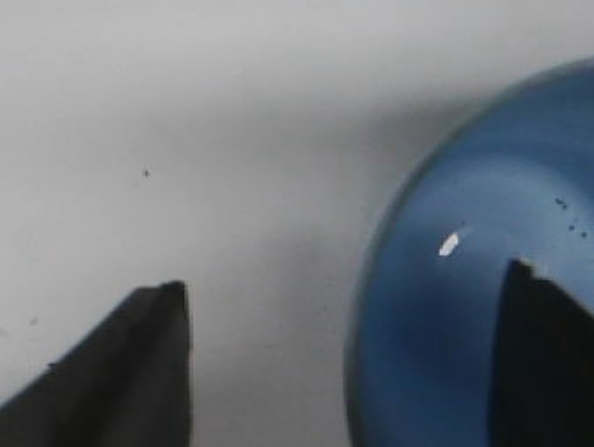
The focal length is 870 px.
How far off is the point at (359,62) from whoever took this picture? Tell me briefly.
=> Close to 7.2 in.
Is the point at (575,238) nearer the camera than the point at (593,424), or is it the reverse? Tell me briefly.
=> The point at (593,424) is nearer the lens.
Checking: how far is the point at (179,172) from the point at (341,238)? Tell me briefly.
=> ~1.4 in
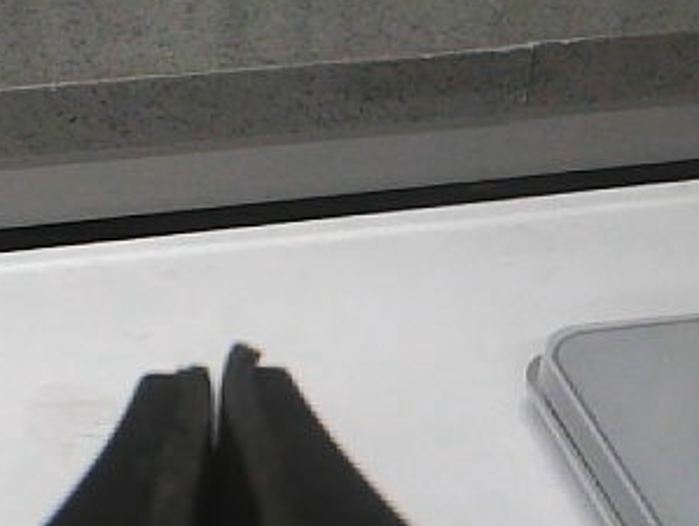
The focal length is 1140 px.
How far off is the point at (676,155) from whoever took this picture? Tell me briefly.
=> Close to 27.1 in.
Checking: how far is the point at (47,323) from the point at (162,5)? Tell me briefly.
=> ~7.9 in
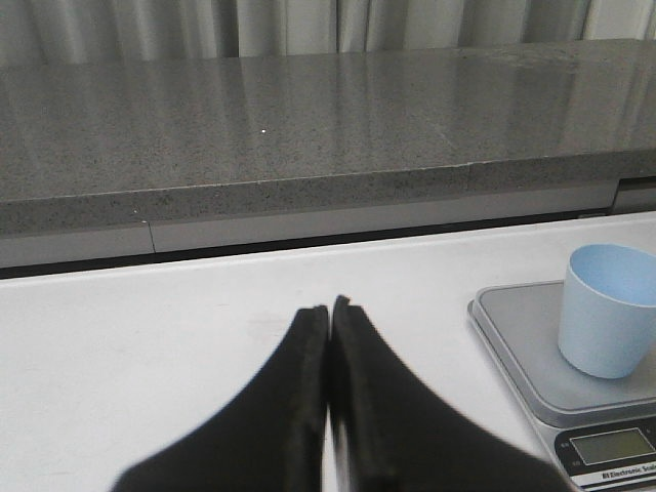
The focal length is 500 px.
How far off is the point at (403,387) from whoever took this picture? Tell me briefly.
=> Close to 3.2 in.
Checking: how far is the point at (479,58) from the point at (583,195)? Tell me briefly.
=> ~20.5 in
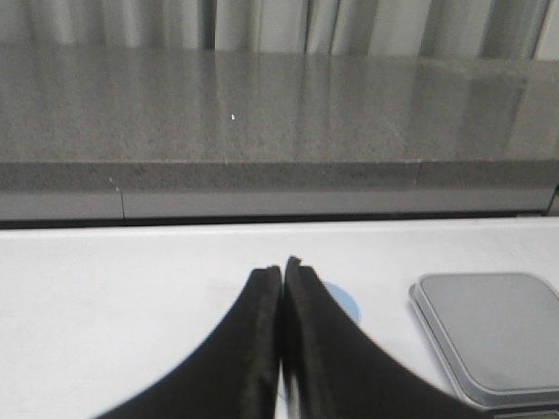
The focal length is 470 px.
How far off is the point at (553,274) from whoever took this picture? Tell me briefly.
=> Close to 22.4 in.
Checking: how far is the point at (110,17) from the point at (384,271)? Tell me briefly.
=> ~34.2 in
